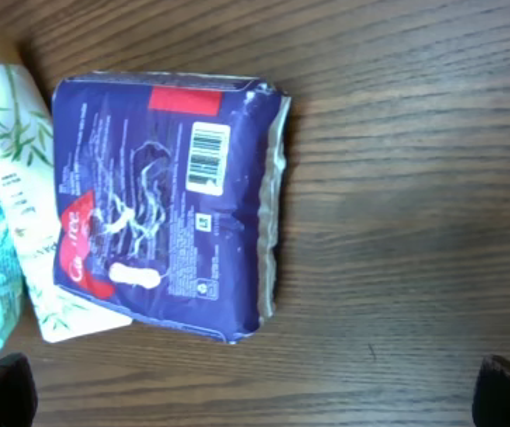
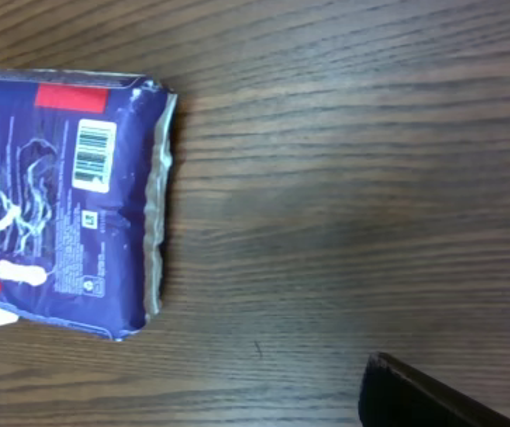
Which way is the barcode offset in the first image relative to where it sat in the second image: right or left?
Right.

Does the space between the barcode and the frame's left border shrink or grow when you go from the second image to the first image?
Grow.

